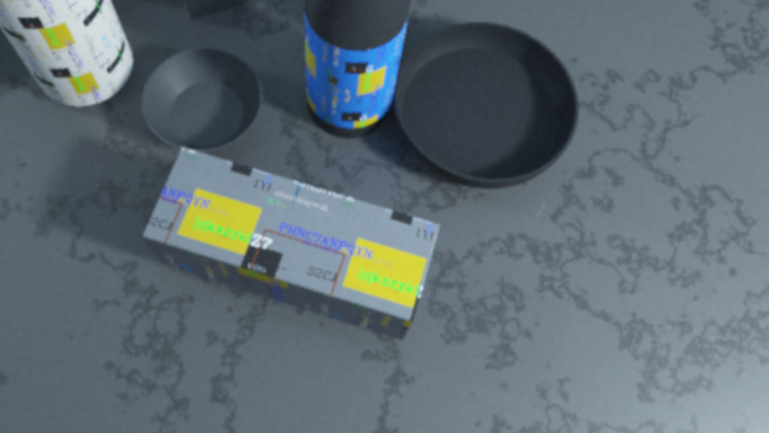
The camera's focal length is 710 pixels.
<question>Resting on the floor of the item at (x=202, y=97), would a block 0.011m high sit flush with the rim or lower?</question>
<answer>yes</answer>
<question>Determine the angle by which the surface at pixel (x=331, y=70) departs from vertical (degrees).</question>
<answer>0°</answer>
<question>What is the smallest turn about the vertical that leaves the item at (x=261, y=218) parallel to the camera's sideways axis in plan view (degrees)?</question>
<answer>16°</answer>
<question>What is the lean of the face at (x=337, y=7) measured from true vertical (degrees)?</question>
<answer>25°</answer>
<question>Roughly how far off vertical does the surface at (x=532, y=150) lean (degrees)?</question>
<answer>90°</answer>
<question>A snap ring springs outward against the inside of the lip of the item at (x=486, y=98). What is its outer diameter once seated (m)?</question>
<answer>0.117m</answer>
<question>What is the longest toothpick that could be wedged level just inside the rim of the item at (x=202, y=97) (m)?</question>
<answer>0.076m</answer>
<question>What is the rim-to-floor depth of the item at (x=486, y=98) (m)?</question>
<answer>0.021m</answer>
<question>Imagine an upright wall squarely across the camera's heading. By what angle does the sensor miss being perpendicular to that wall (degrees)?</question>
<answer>22°</answer>
